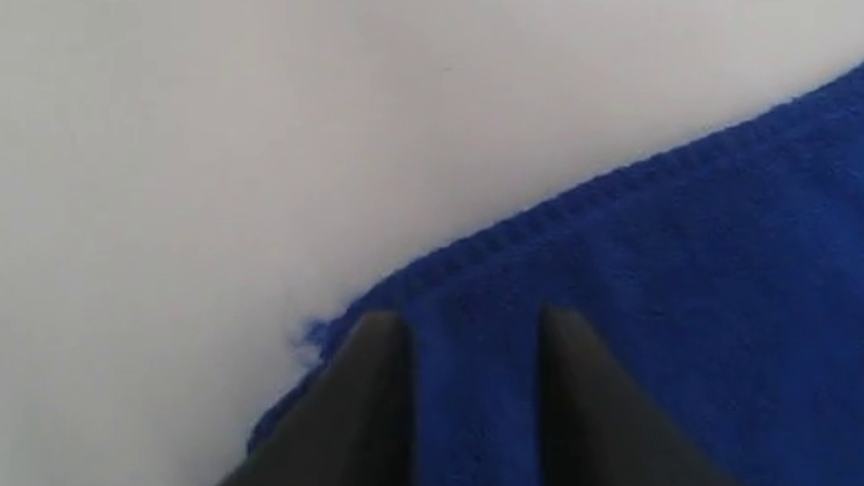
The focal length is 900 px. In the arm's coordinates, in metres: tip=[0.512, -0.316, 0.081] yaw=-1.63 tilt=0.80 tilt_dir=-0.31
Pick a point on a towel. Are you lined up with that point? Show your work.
Towel: at (793, 289)
Going straight down, the gripper lands at: (410, 411)
Offset right in the picture ≈ 0.075 m
Offset up in the picture ≈ 0.025 m
Picture right, in the arm's axes = (cos(yaw), sin(yaw)) = (cos(-1.63), sin(-1.63)) = (-0.059, -0.998)
Picture up, in the arm's axes = (-sin(yaw), cos(yaw)) = (0.998, -0.059)
Move = offset right × picture right + offset up × picture up = 0.075 × (-0.059, -0.998) + 0.025 × (0.998, -0.059) = (0.021, -0.076) m
New position = tip + move = (0.512, -0.316) + (0.021, -0.076) = (0.533, -0.392) m
Length of the move = √(0.021² + (-0.076)²) = 0.079 m
Lined up (within 0.02 m)? 0.079 ≥ 0.02, so no
